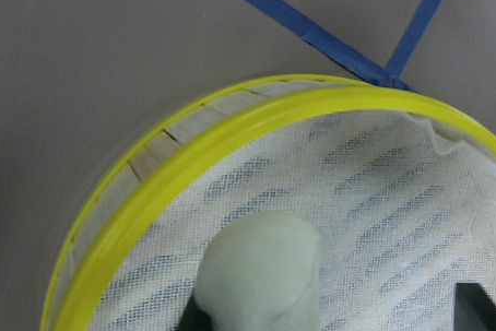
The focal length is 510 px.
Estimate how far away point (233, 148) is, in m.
0.166
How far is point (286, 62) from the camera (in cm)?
23.2
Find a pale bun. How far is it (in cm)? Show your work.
Location: (266, 287)
Edges: (195, 299), (319, 297)
Span in pixels = √((319 − 195)² + (299 − 297)²) = 124 px
Real span ≈ 3.6 cm
Depth = focal length × real span ÷ span in pixels = 510 × 3.6 ÷ 124 = 14.8 cm
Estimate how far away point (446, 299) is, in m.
0.249
